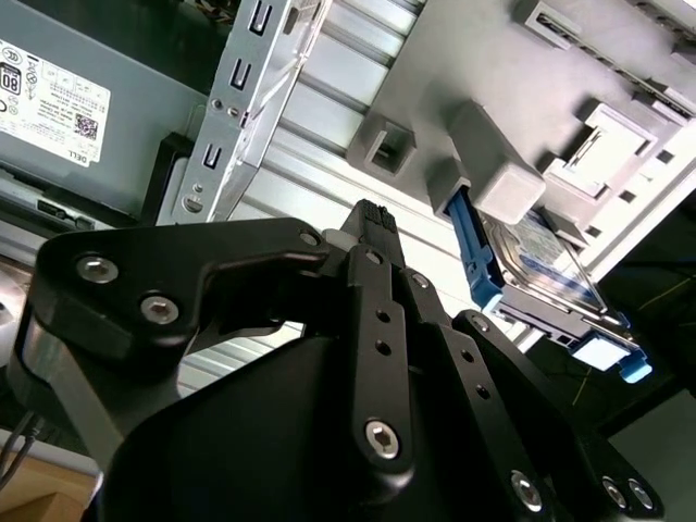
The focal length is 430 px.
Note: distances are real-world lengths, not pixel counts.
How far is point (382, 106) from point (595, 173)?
0.177 meters

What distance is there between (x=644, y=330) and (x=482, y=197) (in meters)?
1.547

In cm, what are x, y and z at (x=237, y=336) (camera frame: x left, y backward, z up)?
(2.6, -10.4, -1.9)

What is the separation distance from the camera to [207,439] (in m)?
0.060

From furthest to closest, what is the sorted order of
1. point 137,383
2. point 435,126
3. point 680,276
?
point 680,276 > point 435,126 > point 137,383

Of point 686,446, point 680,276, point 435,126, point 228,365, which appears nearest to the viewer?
point 435,126

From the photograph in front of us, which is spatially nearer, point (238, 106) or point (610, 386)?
point (238, 106)

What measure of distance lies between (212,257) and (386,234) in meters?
0.073

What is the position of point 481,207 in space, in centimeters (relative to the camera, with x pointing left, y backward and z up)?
(-7.0, -22.2, 2.7)

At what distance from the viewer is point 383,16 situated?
305mm

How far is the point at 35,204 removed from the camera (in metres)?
0.211

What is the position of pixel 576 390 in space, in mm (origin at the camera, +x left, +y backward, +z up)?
(-879, -1627, -505)

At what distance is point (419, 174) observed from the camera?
1.191 ft

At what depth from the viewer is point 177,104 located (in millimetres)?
190

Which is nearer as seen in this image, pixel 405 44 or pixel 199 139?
pixel 199 139

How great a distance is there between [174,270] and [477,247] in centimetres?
22.1

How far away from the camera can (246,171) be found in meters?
0.349

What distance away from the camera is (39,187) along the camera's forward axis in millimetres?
210

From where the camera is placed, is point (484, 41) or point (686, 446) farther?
point (686, 446)

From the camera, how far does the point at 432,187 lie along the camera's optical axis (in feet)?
1.194

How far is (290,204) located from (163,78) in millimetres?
211

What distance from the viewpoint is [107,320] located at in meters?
0.065

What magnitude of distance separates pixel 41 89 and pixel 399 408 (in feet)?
0.697
